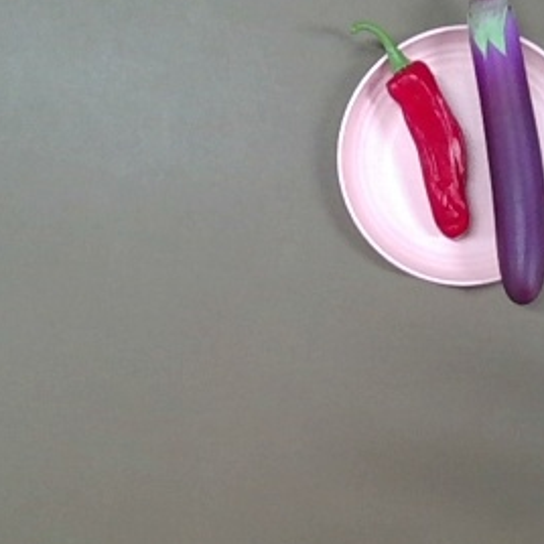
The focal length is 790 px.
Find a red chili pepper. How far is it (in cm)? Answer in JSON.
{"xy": [433, 126], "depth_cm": 59.0}
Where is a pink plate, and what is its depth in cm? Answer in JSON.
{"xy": [378, 169], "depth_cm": 62.4}
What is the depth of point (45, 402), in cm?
65.3
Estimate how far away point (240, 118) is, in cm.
62.6
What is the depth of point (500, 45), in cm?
56.3
